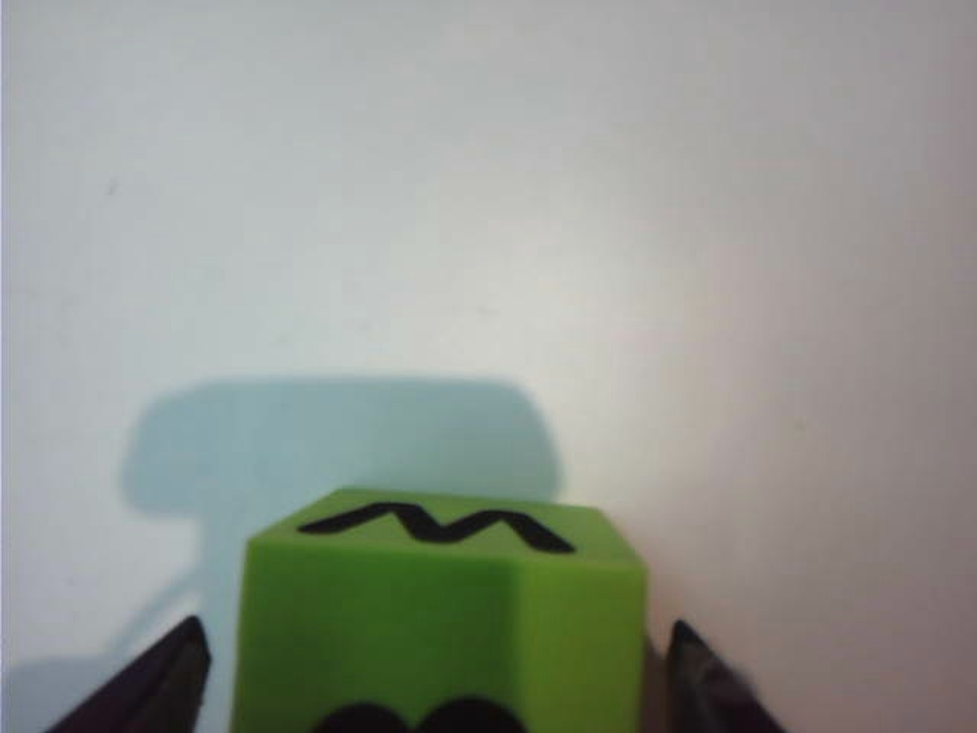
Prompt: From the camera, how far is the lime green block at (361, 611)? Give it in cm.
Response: Depth: 8.6 centimetres.

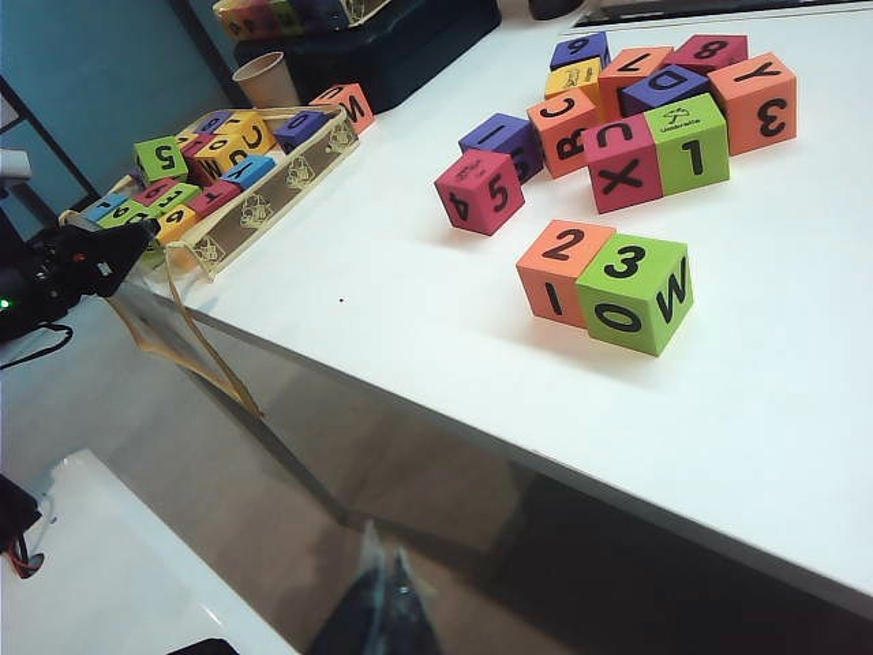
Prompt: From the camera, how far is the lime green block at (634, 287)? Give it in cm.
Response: Depth: 36.5 centimetres.

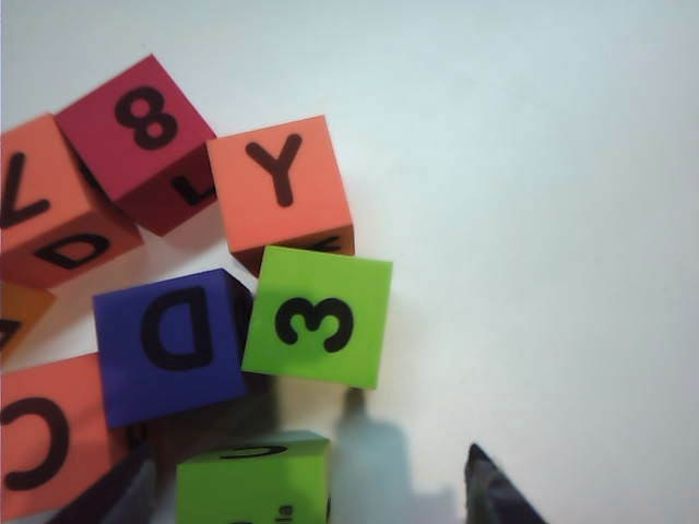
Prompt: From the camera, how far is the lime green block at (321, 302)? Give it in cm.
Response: Depth: 19.1 centimetres.

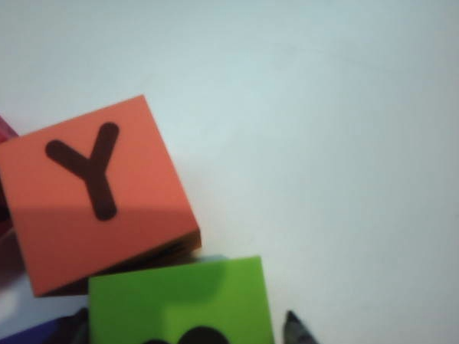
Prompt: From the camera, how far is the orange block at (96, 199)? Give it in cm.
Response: Depth: 10.1 centimetres.

